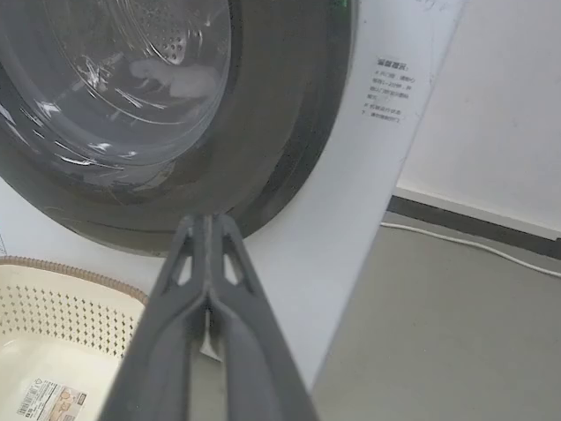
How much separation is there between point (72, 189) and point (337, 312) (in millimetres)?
330

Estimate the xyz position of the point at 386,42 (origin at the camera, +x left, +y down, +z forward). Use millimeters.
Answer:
(-76, -123, 332)

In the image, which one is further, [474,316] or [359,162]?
[474,316]

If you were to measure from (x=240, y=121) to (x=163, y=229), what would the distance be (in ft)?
0.522

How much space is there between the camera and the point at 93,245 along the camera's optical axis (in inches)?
22.58

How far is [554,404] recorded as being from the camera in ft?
2.375

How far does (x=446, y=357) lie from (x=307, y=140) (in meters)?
0.570

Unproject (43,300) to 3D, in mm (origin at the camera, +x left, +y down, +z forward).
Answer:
(346, 134, 586)

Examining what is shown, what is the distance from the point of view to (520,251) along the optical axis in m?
0.991

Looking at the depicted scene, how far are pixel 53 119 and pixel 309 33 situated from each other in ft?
1.126

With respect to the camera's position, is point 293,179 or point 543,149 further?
point 543,149

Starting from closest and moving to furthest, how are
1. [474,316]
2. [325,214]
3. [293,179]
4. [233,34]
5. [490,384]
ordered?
1. [233,34]
2. [293,179]
3. [325,214]
4. [490,384]
5. [474,316]

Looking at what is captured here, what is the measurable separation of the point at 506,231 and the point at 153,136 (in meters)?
0.802

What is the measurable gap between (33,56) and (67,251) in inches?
11.16

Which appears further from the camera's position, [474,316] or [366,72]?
[474,316]

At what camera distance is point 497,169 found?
3.032 ft

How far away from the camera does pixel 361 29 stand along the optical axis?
331 mm

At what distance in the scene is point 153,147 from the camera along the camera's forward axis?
0.461m

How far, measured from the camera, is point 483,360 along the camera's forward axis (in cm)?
76.7

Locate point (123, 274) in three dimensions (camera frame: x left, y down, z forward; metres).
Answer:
(0.222, 0.091, 0.586)

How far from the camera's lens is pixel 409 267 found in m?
0.911

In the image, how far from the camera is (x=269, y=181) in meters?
0.369

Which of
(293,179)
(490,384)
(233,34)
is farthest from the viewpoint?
(490,384)
